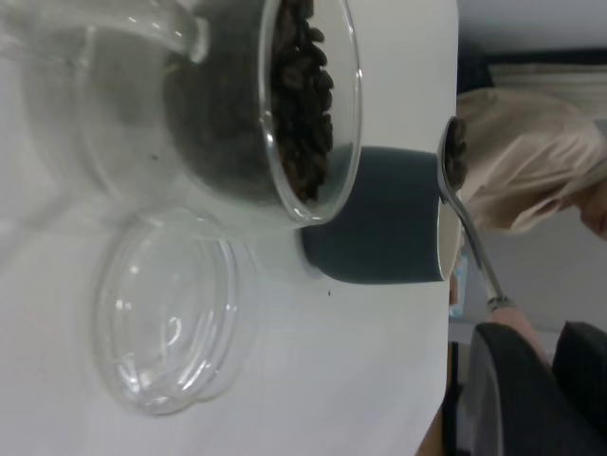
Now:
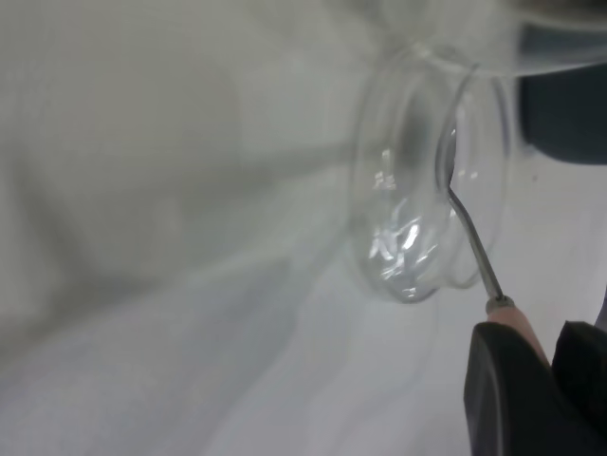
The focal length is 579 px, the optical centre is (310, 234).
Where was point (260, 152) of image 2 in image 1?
out of view
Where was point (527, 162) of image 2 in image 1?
[318, 281]
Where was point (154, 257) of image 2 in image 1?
out of view
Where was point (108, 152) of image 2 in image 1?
out of view
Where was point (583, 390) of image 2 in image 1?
on the gripper
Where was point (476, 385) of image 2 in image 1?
on the gripper
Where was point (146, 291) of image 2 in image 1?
out of view
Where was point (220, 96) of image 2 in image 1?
out of view
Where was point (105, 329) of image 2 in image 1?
out of view
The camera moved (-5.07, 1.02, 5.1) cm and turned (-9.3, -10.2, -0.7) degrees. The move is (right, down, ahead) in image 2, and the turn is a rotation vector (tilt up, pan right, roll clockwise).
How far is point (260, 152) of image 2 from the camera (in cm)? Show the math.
In image 1: out of view, so can't triangulate
Depth ≈ 14.2 cm
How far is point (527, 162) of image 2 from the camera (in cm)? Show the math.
In image 1: (318, 281)
Lens distortion: small
With the camera's turn undone = (318, 281) rotated by (9.3, 10.2, 0.7) degrees = (423, 187)
Disparity in x = 423 - 527 = -104 px
Pixels from centre = 423 - 310 = 113 px
Depth = (focal length * move right - pixels from centre * move ahead) / disparity = (579 * (-5.07) - 113 * 5.1) / (-104) = (-2935.53 - 576.3) / (-104) = -3511.83 / (-104) = 33.8 cm
